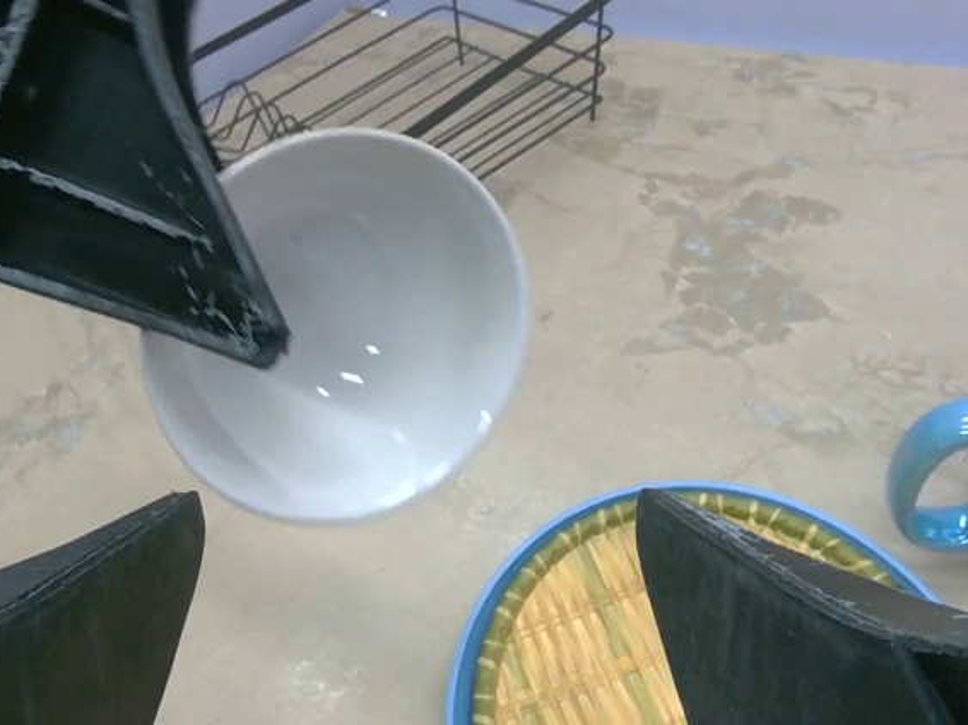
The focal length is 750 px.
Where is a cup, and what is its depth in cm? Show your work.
Pixel: (329, 435)
Endpoints: (253, 510), (435, 149)
Size in pixels = √((435 - 253)² + (510 - 149)²) = 404 px
Real size ≈ 11.2 cm
Distance = focal length · real size / size in pixels = 750 · 11.2 / 404 = 20.8 cm
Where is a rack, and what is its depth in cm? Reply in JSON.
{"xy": [419, 67], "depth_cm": 73.7}
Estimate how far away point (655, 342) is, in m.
0.432
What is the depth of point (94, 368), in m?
0.546
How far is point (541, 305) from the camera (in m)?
0.475
